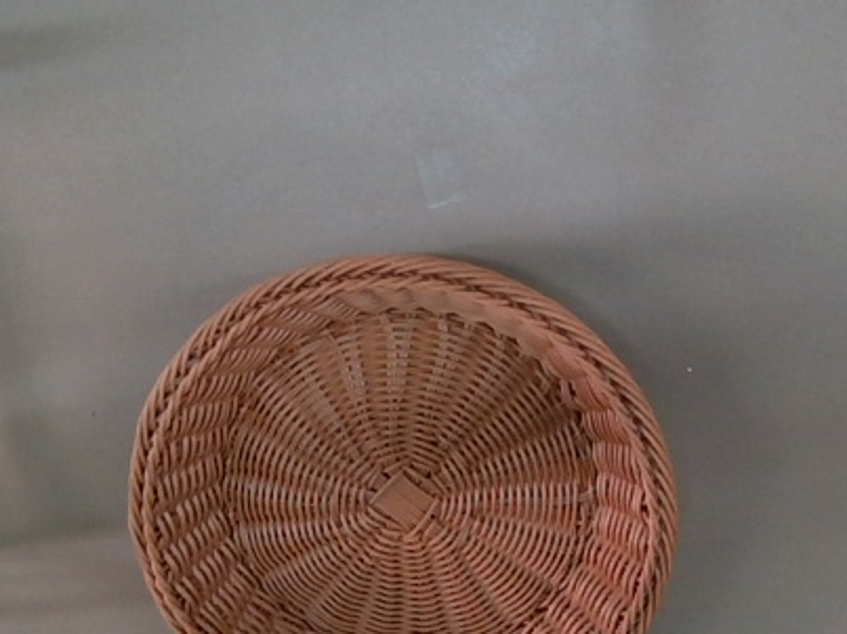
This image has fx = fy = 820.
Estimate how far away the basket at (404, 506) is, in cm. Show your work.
Actual size: about 29.3 cm
Opposite edges: (131, 504), (675, 504)
Apparent size = 675 - 131 = 544 px
Distance = focal length * actual size / apparent size = 820 * 29.3 / 544 = 44.2 cm
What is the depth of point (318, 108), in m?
0.443
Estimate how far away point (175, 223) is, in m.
0.462
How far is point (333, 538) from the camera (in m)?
0.491
